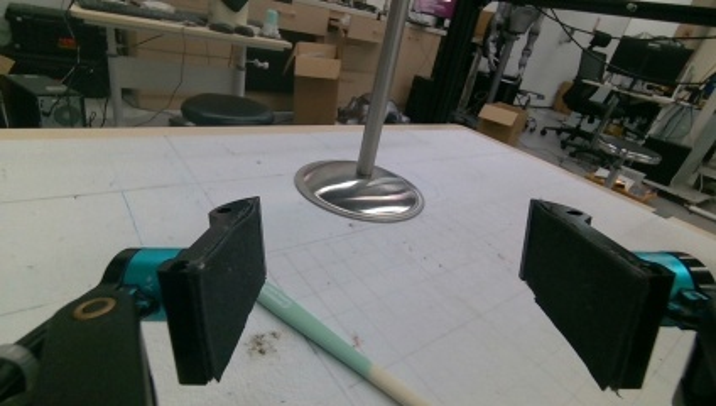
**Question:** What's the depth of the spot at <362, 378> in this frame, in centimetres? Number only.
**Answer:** 20.4

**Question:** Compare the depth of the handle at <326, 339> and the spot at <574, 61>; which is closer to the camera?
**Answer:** handle at <326, 339>

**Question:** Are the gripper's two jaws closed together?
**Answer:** No, they are apart

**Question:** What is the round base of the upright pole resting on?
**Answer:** A white table surface

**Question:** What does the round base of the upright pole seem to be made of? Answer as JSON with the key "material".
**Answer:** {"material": "metal"}

